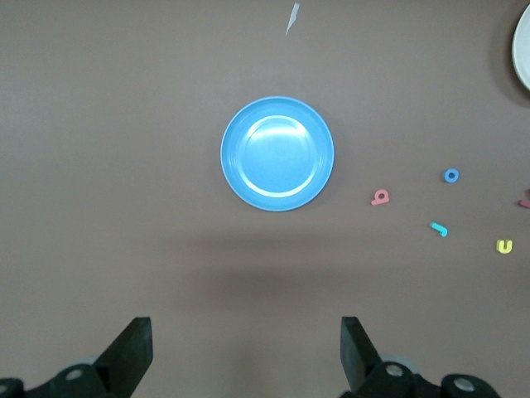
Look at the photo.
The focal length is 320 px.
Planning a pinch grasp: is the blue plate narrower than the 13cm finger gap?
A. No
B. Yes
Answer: A
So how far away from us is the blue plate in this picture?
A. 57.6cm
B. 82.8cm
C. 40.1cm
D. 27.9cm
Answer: A
